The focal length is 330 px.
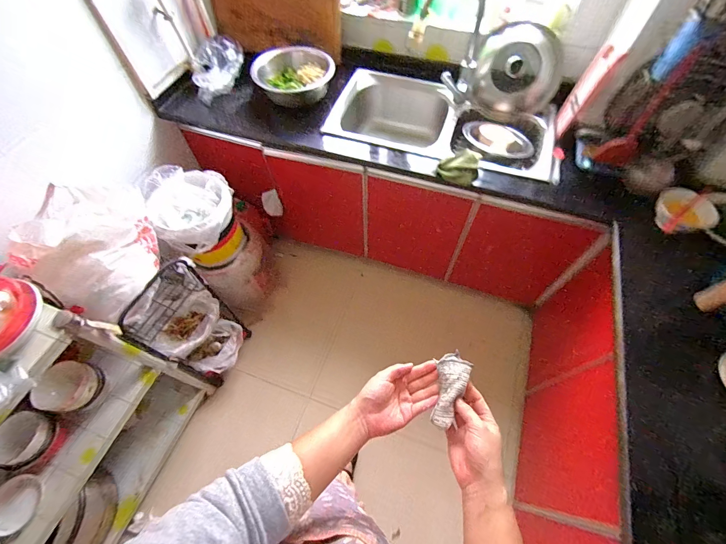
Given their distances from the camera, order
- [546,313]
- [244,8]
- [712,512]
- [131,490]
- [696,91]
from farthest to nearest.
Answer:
[546,313] > [244,8] > [131,490] > [696,91] > [712,512]

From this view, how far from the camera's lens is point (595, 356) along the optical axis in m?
1.19

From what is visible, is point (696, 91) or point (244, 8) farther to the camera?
point (244, 8)

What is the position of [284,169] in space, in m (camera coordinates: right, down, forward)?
(-0.321, -0.417, 1.327)

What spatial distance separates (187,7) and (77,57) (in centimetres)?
36.6

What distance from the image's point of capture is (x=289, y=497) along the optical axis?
37.8 centimetres

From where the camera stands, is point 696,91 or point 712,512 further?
point 696,91

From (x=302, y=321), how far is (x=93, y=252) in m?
0.84

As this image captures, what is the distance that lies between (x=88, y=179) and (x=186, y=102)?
0.40 meters

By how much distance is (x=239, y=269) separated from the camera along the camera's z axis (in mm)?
1260

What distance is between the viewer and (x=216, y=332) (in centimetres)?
124.7

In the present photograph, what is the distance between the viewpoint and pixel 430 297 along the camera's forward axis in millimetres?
1496

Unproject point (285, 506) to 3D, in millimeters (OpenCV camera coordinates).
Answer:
(-89, 269, 373)

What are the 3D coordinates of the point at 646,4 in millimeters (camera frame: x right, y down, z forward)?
(704, -664, 807)

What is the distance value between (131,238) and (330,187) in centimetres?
80.3

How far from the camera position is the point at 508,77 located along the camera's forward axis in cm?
113.8

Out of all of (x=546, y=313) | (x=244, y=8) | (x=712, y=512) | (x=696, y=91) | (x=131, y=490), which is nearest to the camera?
(x=712, y=512)

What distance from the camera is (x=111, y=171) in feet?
3.70

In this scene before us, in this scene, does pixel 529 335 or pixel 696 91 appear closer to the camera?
pixel 696 91

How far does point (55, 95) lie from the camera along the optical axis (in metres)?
0.89

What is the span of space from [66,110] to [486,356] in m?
1.72

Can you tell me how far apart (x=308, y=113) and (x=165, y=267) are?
728mm

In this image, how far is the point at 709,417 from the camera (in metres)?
0.73
